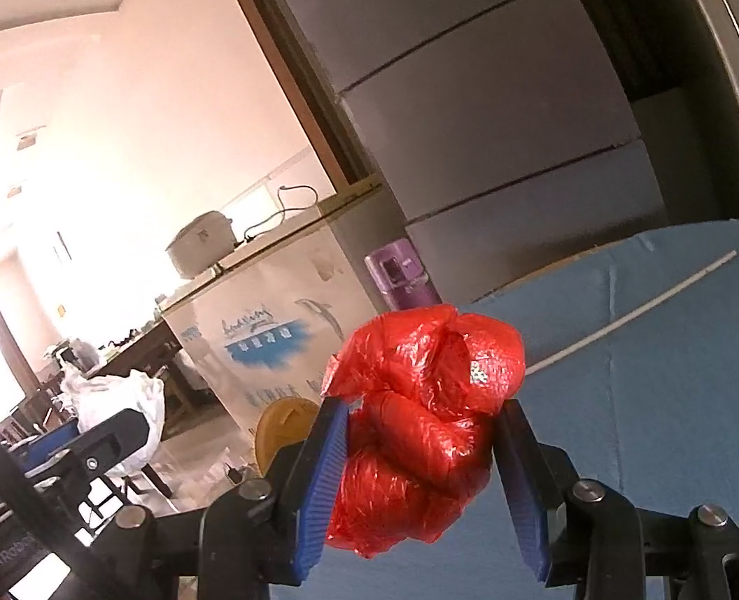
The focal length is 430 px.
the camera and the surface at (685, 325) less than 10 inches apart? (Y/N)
N
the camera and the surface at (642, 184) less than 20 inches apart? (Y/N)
N
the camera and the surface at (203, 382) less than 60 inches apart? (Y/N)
N
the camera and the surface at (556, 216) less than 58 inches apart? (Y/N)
Y
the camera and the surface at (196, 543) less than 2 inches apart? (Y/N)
N
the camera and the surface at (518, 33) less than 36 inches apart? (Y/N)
Y
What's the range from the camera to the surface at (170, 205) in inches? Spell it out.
Ninety-eight inches
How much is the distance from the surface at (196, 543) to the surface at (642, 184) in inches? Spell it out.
Thirty-six inches
